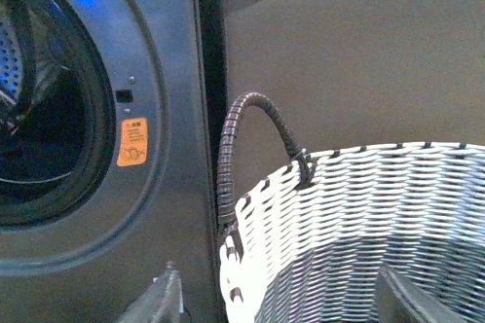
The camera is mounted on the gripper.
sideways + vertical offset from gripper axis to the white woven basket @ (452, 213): right: 242 mm, down: 180 mm
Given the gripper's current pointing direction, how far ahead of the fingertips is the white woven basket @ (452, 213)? 299 mm
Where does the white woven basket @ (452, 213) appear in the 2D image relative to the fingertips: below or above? above
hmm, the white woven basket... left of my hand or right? right
